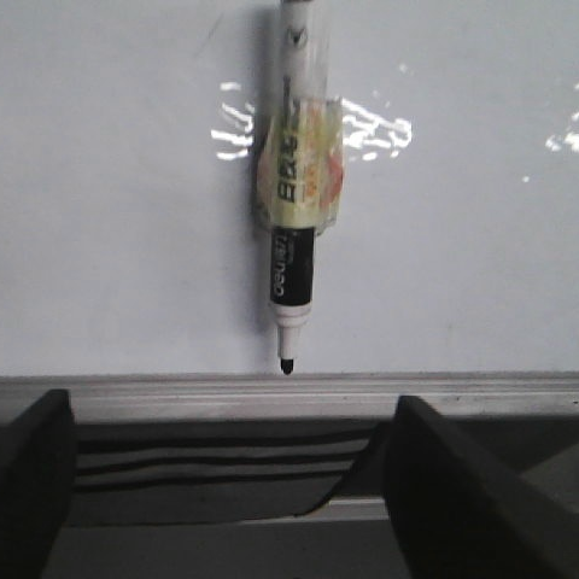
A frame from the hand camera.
L/R offset from the fingertips to the marker at (303,29): right: 2.1 cm
forward TCP travel left to the marker at (303,29): 8.4 cm
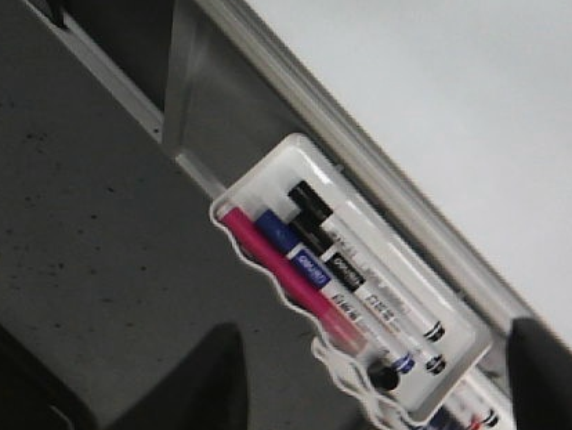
L/R offset from the fingertips to the marker at (408,306): right: 2.0 cm
forward TCP travel left to the marker at (408,306): 30.3 cm
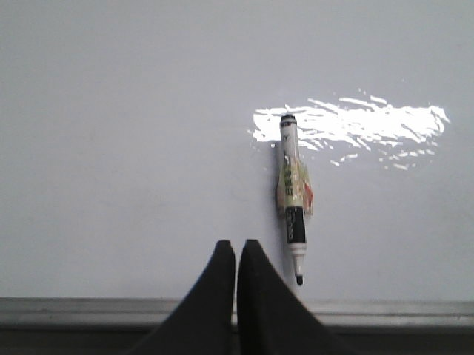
L/R offset from the fingertips to the marker at (295,192): right: 4.9 cm
forward TCP travel left to the marker at (295,192): 16.7 cm
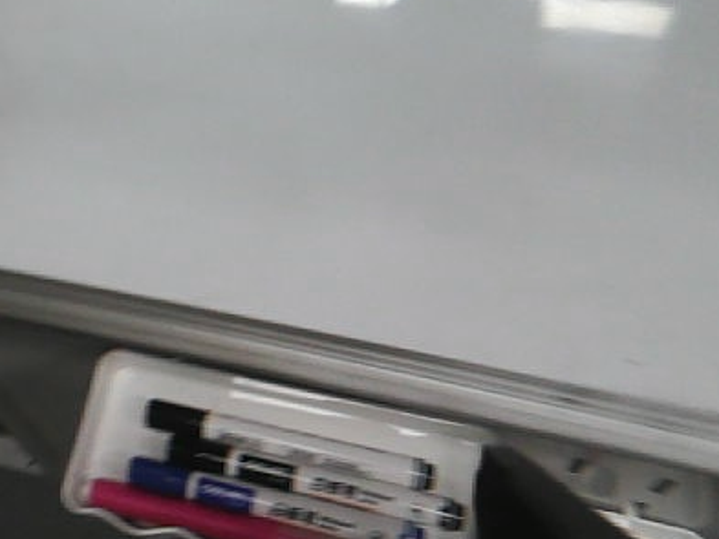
L/R offset from the fingertips to the marker at (412,474): right: 9.1 cm
forward TCP travel left to the marker at (412,474): 26.4 cm
